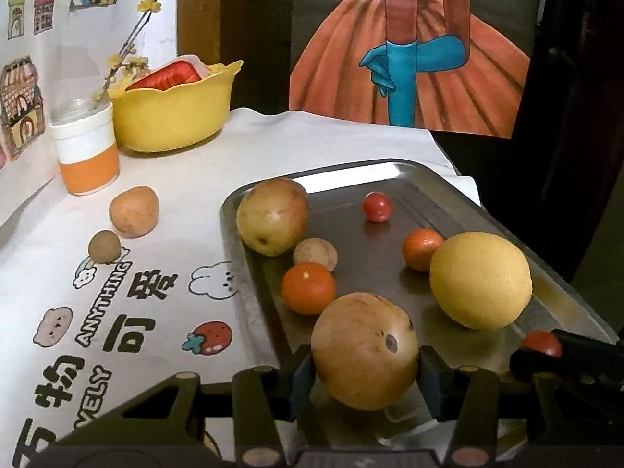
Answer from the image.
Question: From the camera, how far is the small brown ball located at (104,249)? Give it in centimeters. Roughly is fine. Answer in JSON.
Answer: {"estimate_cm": 22}

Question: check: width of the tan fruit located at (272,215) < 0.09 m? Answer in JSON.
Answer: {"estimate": true}

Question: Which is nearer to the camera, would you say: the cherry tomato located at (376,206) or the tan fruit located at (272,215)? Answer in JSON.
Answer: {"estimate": "tan fruit"}

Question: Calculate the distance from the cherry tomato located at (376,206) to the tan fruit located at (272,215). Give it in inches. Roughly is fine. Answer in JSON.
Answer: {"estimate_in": 4}

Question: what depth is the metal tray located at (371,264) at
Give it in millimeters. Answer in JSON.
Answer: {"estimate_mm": 256}

